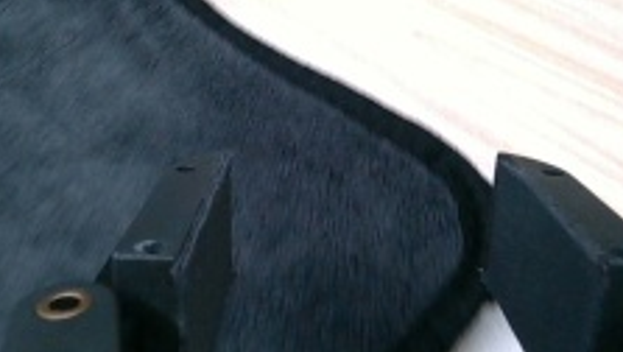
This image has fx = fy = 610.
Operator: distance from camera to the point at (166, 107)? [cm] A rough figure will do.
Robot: 16 cm
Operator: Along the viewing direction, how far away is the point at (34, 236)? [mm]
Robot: 144 mm
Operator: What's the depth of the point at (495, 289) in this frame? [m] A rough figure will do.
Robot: 0.10 m
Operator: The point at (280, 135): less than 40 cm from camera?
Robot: yes
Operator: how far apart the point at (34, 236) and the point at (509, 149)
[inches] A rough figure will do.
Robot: 5 in
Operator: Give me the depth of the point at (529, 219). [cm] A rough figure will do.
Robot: 9 cm
